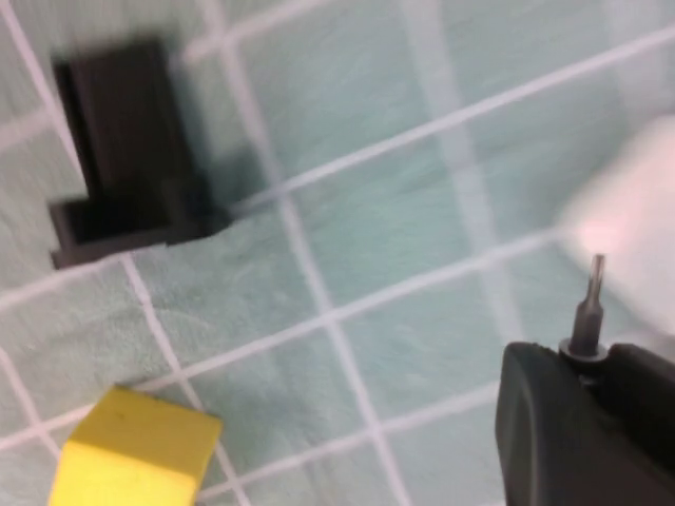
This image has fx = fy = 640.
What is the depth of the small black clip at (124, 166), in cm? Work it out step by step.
Actual size ~ 5.1 cm
Edge pixels: (98, 46), (142, 247)
Apparent size = sqrt((142 - 98)**2 + (247 - 46)**2) = 206 px
Distance = focal length * actual size / apparent size = 640 * 5.1 / 206 = 15.8 cm
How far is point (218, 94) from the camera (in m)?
0.17
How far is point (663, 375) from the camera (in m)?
0.09
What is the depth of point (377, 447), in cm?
20.3
